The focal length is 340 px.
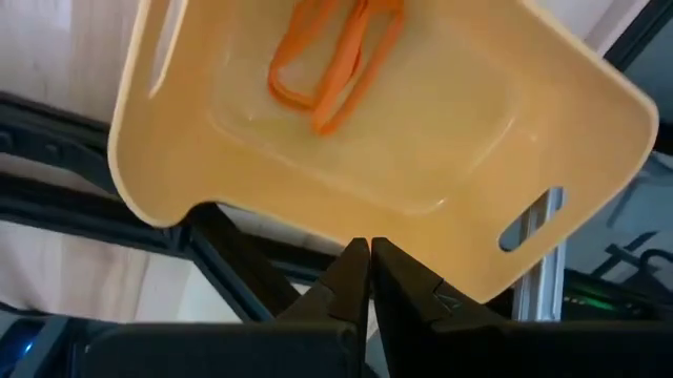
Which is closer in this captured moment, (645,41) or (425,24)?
(425,24)

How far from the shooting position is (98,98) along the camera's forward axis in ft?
0.61

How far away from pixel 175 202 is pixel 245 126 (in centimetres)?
6.5

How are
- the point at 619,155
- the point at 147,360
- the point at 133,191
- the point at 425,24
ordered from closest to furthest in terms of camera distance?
the point at 147,360 < the point at 133,191 < the point at 619,155 < the point at 425,24

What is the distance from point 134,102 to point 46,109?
0.11m

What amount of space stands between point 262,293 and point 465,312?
107 millimetres

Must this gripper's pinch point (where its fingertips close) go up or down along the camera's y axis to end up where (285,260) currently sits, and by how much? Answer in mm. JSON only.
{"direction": "down", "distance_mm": 29}

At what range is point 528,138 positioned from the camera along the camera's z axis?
214 mm

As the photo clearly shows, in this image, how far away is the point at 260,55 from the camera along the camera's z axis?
182mm

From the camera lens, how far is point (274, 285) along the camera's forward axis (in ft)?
0.50

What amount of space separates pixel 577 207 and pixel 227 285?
177 millimetres

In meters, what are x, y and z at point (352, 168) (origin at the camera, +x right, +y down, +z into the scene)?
(0.009, -0.016, 0.227)

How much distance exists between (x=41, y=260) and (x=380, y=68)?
0.27 meters

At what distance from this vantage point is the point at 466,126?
8.78 inches

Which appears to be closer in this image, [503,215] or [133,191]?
[133,191]

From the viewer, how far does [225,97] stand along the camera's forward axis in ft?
0.62

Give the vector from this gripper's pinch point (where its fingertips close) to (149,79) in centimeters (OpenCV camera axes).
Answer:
(-7.7, -5.9, 1.0)

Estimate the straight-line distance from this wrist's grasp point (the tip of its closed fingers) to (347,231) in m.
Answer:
0.10

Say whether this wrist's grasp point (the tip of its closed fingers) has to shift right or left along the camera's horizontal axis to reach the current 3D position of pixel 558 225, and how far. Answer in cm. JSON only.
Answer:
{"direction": "right", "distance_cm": 10.5}

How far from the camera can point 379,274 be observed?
88mm

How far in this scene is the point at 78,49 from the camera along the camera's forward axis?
171 millimetres

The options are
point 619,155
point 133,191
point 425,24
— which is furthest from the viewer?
point 425,24

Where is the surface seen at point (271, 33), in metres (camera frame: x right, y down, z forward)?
(-0.035, -0.083, 0.176)

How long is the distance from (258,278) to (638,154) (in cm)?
17.8

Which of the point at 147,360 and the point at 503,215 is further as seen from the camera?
the point at 503,215

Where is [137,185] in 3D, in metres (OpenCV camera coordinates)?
(-0.081, -0.003, 0.136)

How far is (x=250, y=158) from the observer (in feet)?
0.66
